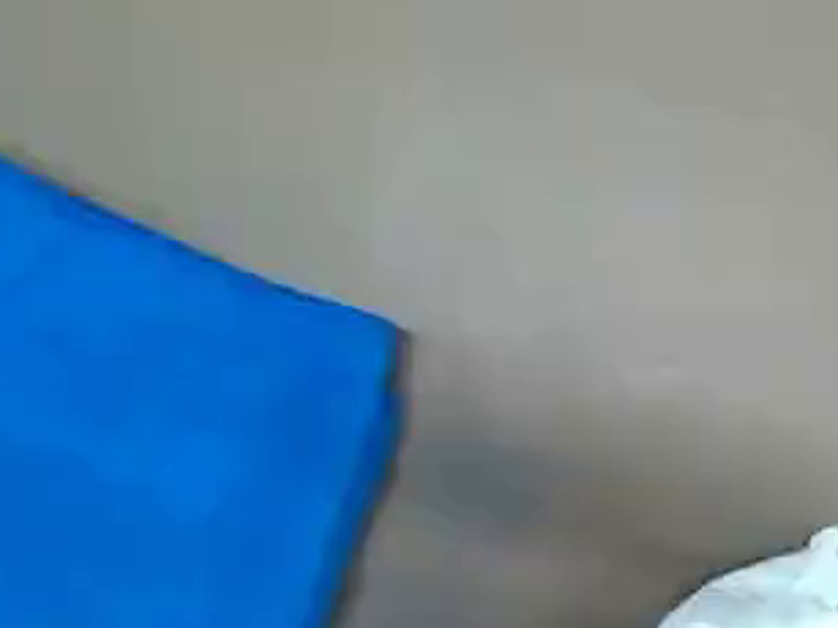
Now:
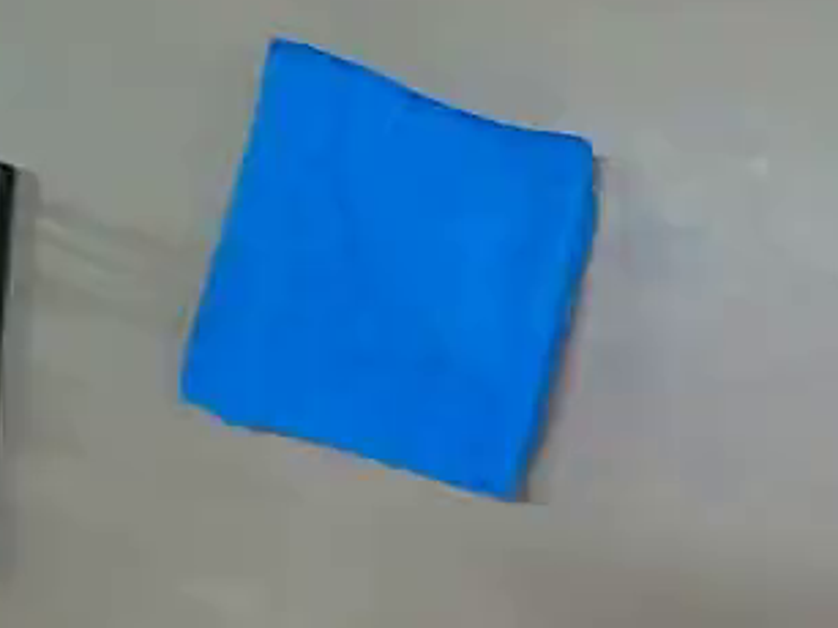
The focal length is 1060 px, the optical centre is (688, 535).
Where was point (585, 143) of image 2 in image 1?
[387, 323]
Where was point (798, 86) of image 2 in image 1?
[740, 263]
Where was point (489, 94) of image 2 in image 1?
[235, 211]
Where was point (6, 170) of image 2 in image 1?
out of view
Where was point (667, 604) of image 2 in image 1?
out of view
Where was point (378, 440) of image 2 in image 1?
out of view
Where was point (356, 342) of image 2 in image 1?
out of view
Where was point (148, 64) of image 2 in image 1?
out of view
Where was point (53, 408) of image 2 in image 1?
out of view
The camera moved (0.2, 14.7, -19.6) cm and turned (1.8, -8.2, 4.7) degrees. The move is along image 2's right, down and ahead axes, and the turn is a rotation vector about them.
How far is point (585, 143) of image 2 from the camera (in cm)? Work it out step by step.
Same point in image 1: (387, 323)
Lens distortion: small
Without the rotation = (387, 323) rotated by (-1.8, 8.2, -4.7) degrees = (532, 382)
Parallax in y = 382 - 143 = 239 px
Pixels from centre = 382 - 535 = -153 px
Depth = (focal length * move down - pixels from centre * move ahead) / parallax = (1060 * 14.7 - (-153) * (-19.6)) / 239 = (15582 - 2998.8) / 239 = 12583.2 / 239 = 52.6 cm
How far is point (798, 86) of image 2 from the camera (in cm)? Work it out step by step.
Same point in image 1: (740, 263)
Lens distortion: small
Without the rotation = (740, 263) rotated by (-1.8, 8.2, -4.7) degrees = (872, 285)
Parallax in y = 285 - 86 = 199 px
Pixels from centre = 285 - 535 = -250 px
Depth = (focal length * move down - pixels from centre * move ahead) / parallax = (1060 * 14.7 - (-250) * (-19.6)) / 199 = (15582 - 4900) / 199 = 10682 / 199 = 53.7 cm
